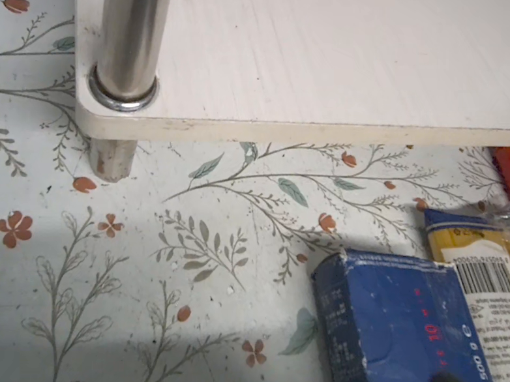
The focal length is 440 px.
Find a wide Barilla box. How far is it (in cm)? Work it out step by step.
Position in the image: (396, 322)
Edge pixels: (328, 351), (472, 321)
Size in pixels = sqrt((472 - 328)**2 + (351 - 321)**2) = 147 px
Physical size ~ 7.2 cm
Depth = focal length * physical size / size in pixels = 440 * 7.2 / 147 = 21.6 cm
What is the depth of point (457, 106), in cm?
25.6
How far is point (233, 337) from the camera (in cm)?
21.5
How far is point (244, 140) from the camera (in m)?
0.214
